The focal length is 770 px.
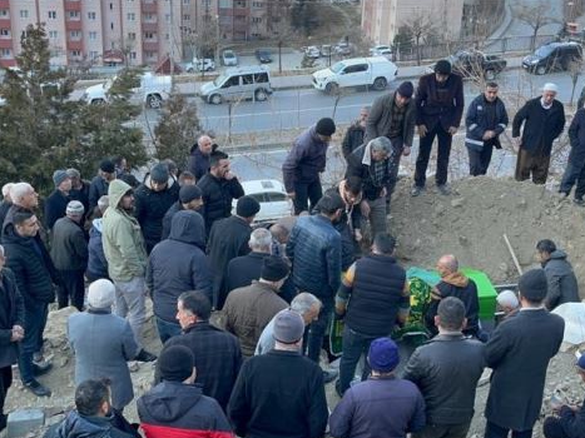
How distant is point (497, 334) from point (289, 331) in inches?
59.4

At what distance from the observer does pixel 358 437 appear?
4921 millimetres

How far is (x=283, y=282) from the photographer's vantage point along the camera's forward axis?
649cm

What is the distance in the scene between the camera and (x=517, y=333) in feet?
17.0

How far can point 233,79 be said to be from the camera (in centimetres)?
3934

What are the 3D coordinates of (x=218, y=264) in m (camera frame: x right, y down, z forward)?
(-0.70, 0.43, 7.34)

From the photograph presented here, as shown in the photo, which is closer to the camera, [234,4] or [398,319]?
[398,319]

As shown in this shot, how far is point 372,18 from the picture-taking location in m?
57.7

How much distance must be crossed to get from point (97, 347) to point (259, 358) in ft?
5.23

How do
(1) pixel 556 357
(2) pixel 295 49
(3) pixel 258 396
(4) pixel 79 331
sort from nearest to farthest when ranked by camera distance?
(3) pixel 258 396
(4) pixel 79 331
(1) pixel 556 357
(2) pixel 295 49

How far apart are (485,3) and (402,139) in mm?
51763

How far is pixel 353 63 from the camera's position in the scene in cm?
4034

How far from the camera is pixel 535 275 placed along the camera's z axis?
17.0 feet

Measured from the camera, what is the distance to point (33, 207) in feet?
25.1

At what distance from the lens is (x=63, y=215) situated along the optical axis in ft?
29.8

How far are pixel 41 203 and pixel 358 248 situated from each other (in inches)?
404

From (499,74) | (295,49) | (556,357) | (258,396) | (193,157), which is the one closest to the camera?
(258,396)

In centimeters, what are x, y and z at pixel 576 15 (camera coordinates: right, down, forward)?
(2129, -1524, 5670)

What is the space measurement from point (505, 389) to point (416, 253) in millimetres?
4996

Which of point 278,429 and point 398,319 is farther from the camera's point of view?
point 398,319

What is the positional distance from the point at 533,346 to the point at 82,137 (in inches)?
586

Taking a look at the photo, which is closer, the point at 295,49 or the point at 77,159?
the point at 77,159

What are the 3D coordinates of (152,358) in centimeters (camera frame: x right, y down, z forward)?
(-147, 147, 817)
